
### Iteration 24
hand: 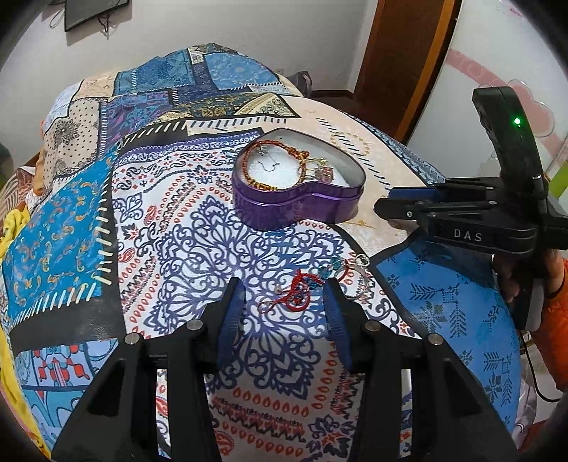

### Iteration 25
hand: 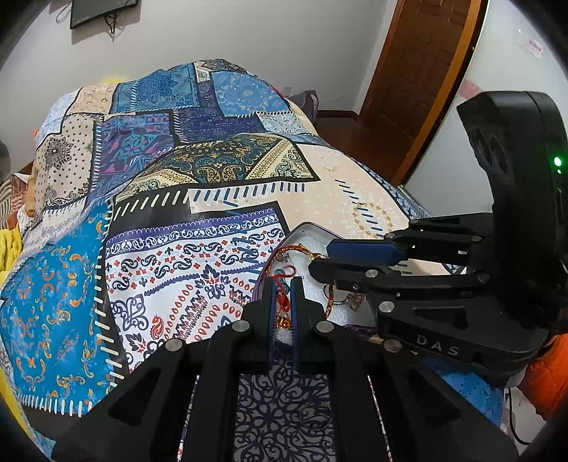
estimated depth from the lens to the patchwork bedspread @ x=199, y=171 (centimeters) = 20.5
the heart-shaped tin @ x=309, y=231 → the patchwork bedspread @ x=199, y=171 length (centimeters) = 12.7
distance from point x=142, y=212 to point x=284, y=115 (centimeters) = 50.0
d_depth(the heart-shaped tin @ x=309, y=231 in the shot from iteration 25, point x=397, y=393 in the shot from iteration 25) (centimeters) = 12.8
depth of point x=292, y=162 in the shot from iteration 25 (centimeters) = 26.9
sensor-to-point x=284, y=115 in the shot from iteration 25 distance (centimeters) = 54.0
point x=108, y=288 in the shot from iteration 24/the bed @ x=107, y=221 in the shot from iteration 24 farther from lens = bed @ x=107, y=221 in the shot from iteration 24
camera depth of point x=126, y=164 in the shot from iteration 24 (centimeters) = 16.1
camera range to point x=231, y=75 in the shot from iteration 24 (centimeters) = 52.2
